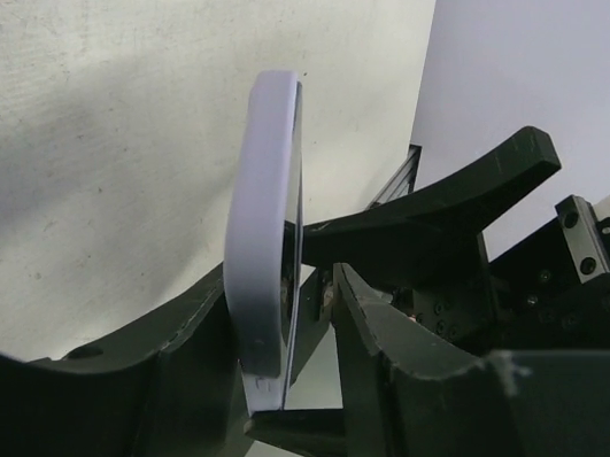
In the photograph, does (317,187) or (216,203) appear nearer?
(216,203)

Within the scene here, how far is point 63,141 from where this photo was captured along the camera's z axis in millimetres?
161

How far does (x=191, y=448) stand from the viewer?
86 mm

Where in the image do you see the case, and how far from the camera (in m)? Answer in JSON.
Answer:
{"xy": [263, 225], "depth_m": 0.100}

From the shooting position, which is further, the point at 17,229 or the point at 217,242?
the point at 217,242

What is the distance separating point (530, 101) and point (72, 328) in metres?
0.687

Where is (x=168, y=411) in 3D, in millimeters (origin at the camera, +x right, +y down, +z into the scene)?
(-21, 29, 71)

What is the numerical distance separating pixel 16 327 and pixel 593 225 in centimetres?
21.1

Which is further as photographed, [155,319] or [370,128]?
[370,128]

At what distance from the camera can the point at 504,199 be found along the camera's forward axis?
0.173 metres

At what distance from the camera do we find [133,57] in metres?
0.179

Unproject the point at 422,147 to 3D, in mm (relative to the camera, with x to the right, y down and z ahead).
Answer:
(202, -140, 778)

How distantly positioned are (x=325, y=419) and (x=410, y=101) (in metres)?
0.560

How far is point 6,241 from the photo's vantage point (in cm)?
15.3

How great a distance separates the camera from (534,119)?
2.229 feet

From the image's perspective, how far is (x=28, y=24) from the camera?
138 mm

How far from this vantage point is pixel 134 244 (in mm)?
211

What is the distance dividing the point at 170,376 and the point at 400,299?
0.525 ft
